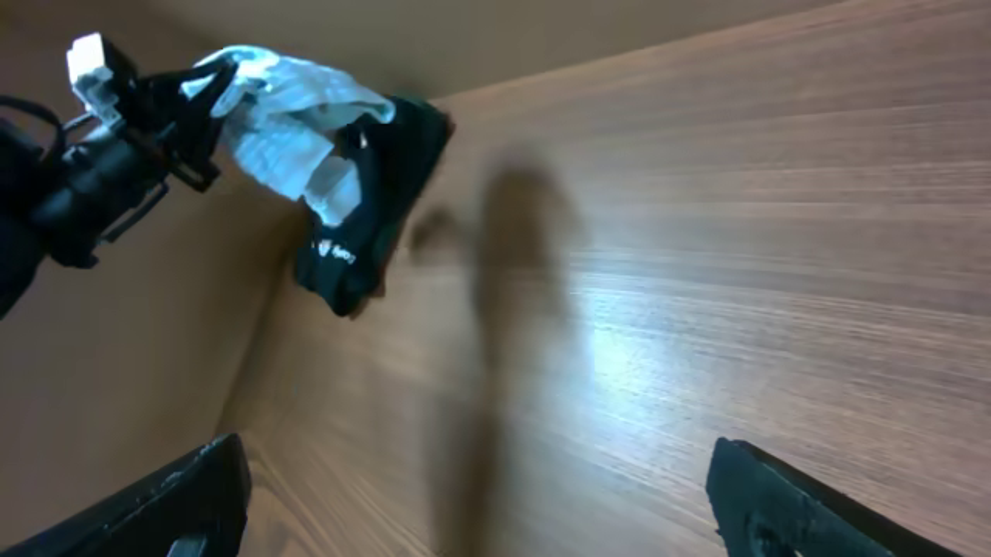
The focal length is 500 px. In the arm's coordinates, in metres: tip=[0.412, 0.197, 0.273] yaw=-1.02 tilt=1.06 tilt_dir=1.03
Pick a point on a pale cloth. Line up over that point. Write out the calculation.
Pale cloth: at (287, 124)
Spot straight below the gripper: (797, 502)
Error right in the picture ≈ -0.289 m
Error up in the picture ≈ 0.303 m
Picture right, in the arm's axes = (cos(yaw), sin(yaw)) = (cos(-1.02), sin(-1.02)) = (0.523, -0.852)
Picture up, in the arm's axes = (-sin(yaw), cos(yaw)) = (0.852, 0.523)
Move = error right × picture right + error up × picture up = -0.289 × (0.523, -0.852) + 0.303 × (0.852, 0.523) = (0.107, 0.405) m
Goal = tip + move = (0.412, 0.197) + (0.107, 0.405) = (0.519, 0.602) m
Length of the move = √(0.107² + 0.405²) = 0.419 m
Lined up to begin with (within 0.02 m)? 0.419 ≥ 0.02, so no
